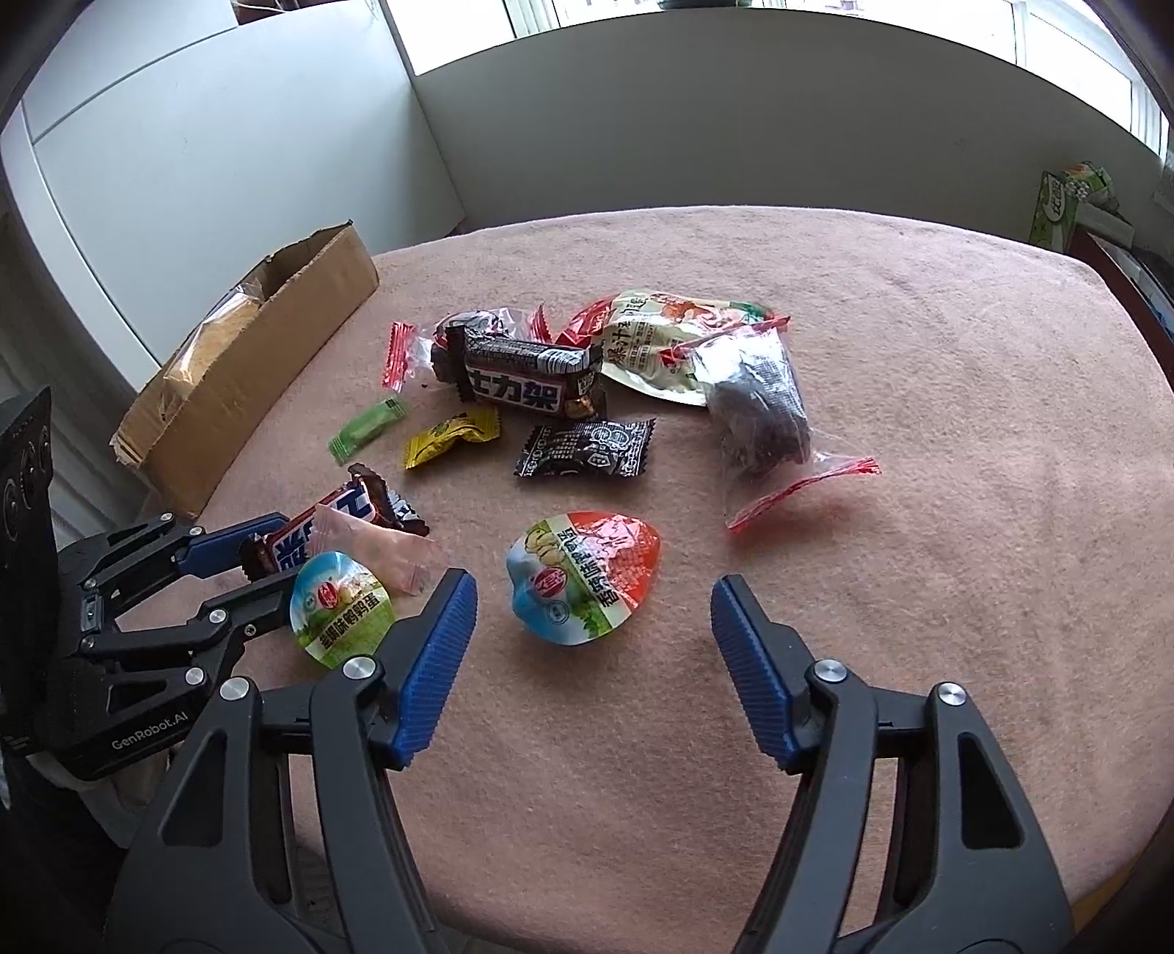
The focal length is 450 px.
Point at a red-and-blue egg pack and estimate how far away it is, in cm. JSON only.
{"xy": [580, 577], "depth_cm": 12.4}
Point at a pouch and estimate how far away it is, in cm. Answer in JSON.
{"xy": [654, 342], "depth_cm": 19.1}
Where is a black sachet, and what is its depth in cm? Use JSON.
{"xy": [585, 448], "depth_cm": 16.5}
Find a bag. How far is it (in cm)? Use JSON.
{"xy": [760, 412], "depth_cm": 13.4}
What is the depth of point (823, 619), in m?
0.116
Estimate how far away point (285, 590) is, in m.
0.137
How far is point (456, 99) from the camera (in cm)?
56.4
